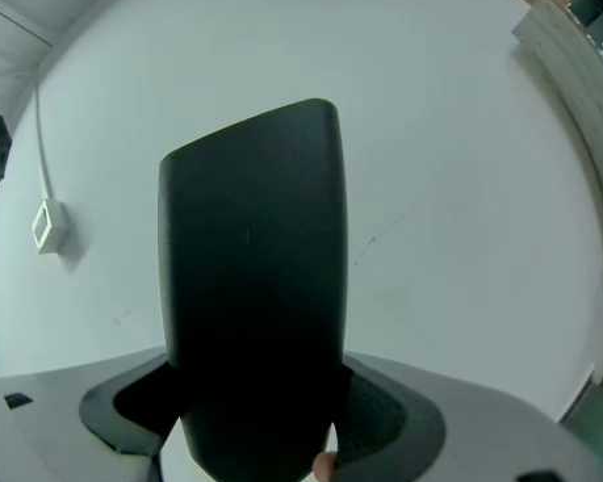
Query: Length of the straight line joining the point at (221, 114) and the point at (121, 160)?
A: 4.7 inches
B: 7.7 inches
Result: B
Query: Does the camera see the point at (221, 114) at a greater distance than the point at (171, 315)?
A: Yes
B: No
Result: A
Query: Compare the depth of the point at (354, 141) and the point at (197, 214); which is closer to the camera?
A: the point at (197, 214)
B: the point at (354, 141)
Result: A
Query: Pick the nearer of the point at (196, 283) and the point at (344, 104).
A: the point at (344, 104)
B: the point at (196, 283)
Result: B
